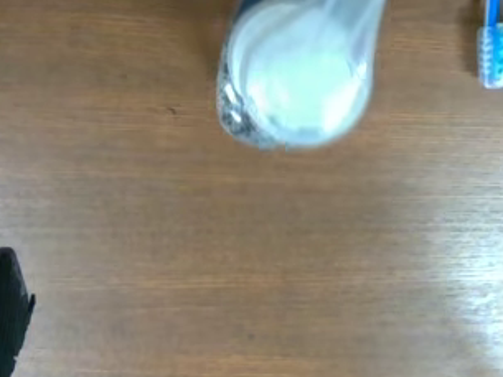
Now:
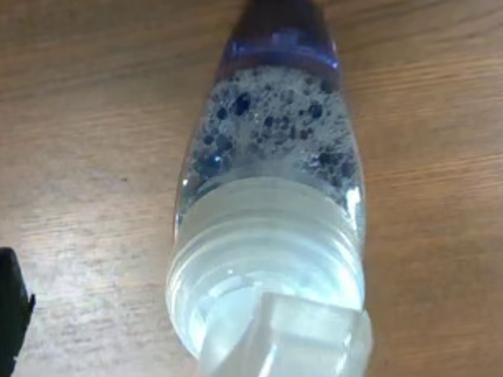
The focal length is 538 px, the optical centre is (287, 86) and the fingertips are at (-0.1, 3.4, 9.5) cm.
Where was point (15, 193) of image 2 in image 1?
[24, 69]
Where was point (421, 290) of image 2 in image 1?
[332, 222]
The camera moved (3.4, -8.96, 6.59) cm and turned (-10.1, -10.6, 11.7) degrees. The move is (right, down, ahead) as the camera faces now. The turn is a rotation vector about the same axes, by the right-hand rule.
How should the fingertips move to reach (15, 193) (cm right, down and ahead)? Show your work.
In image 1: (24, 69)
Lens distortion: small
Without the rotation = (24, 69) rotated by (10.1, 10.6, -11.7) degrees = (128, 19)
Parallax in y = 19 − 193 = -174 px
Pixels from centre = 19 − 86 = -67 px
Depth = (focal length × move down − pixels from centre × move ahead) ÷ parallax = (538 × (-8.96) − (-67) × 6.59) ÷ (-174) = (-4820.48 − (-441.53)) ÷ (-174) = -4378.95 ÷ (-174) = 25.2 cm
Right of the camera ≈ -12.9 cm
Down from the camera ≈ 5.1 cm
Offset = (right, down, depth) − fingertips = (-12.9, 5.1, 25.2) − (-0.1, 3.4, 9.5) = (-12.8, 1.7, 15.7) cm
Between the fingers? no
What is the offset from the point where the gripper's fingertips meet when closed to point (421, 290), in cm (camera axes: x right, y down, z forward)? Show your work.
In image 1: (332, 222)
Lens distortion: small
Without the rotation = (332, 222) rotated by (10.1, 10.6, -11.7) degrees = (450, 106)
Parallax in y = 106 − 290 = -184 px
Pixels from centre = 106 − 86 = 20 px
Depth = (focal length × move down − pixels from centre × move ahead) ÷ parallax = (538 × (-8.96) − 20 × 6.59) ÷ (-184) = (-4820.48 − 131.8) ÷ (-184) = -4952.28 ÷ (-184) = 26.9 cm
Right of the camera = (x − centre x) × depth ÷ focal length = (421 − 287) × 26.9 ÷ 538 = 6.7 cm
Down from the camera = (y − centre y) × depth ÷ focal length = (290 − 86) × 26.9 ÷ 538 = 10.2 cm
Offset = (right, down, depth) − fingertips = (6.7, 10.2, 26.9) − (-0.1, 3.4, 9.5) = (6.8, 6.8, 17.4) cm
Between the fingers? no
